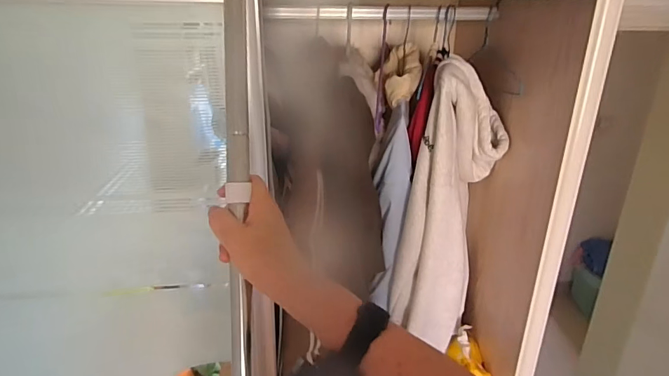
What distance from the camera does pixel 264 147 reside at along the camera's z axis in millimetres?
739

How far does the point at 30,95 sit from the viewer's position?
43.51 inches

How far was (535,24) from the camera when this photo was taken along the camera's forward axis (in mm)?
892

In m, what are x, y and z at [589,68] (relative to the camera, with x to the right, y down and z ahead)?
(0.439, -0.206, 0.735)

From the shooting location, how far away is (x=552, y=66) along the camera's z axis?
0.837 meters

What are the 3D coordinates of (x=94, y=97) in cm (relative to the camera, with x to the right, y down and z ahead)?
(-70.9, -26.8, 126.0)

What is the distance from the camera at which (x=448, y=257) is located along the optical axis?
950 millimetres

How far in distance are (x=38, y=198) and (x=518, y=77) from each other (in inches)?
48.81

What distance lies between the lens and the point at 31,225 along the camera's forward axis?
110.5cm

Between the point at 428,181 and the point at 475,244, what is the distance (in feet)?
1.308

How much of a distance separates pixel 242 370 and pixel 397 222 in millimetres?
646

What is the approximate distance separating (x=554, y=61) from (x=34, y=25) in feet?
3.986

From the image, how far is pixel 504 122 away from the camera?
1.024m

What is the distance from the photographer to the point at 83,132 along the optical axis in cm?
122.3

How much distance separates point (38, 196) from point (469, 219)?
3.900ft

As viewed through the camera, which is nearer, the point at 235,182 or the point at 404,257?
the point at 235,182

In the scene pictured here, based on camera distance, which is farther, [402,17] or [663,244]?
[663,244]

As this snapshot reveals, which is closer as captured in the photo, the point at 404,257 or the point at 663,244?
the point at 404,257

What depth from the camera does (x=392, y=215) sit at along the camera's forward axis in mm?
993

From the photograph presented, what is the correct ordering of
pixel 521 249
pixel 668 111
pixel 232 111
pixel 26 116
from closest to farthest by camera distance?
pixel 232 111 < pixel 521 249 < pixel 26 116 < pixel 668 111

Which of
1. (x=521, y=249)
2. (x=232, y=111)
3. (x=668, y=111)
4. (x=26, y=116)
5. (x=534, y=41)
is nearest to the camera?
(x=232, y=111)

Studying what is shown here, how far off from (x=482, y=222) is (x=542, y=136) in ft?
1.247

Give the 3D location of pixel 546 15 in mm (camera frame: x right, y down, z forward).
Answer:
(422, -343, 849)
